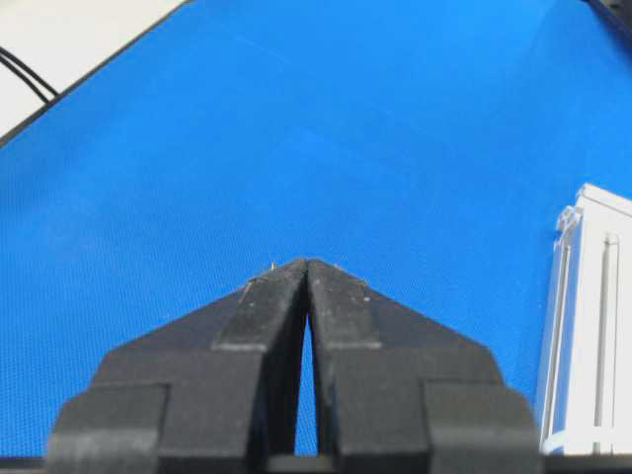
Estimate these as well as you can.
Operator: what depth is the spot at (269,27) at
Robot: 0.417 metres.
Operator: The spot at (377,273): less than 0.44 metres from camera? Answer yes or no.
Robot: Yes.
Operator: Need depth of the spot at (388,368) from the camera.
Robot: Looks like 0.075 metres.
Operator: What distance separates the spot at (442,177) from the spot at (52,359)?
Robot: About 0.220 metres.
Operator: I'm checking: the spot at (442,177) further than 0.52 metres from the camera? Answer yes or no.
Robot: No.
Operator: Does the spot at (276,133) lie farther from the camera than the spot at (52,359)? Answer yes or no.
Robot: Yes.
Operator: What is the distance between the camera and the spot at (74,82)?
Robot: About 0.348 metres.
